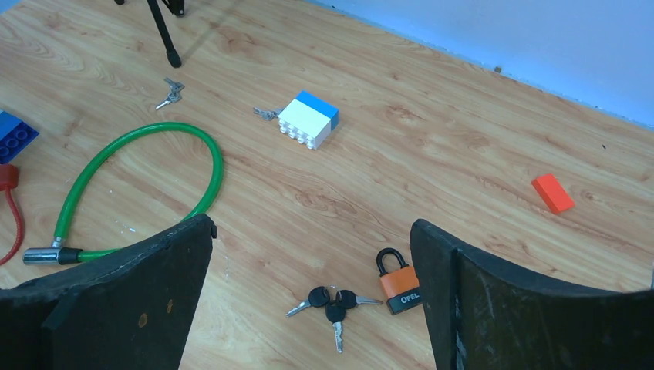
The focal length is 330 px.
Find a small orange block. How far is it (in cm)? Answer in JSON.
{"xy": [552, 192], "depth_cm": 42.6}
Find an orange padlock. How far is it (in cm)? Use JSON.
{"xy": [399, 289], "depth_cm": 36.8}
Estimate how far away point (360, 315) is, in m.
0.376
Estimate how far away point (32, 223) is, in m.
0.431
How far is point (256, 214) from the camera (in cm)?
43.2
